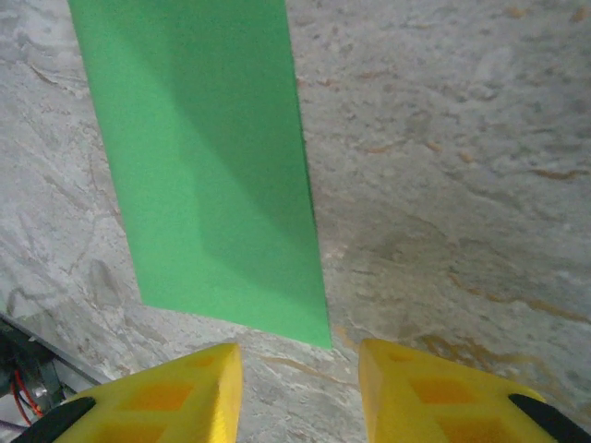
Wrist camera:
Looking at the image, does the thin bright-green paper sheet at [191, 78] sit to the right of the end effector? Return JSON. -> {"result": false}
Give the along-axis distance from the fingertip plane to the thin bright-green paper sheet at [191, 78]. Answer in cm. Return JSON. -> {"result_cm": 5.2}
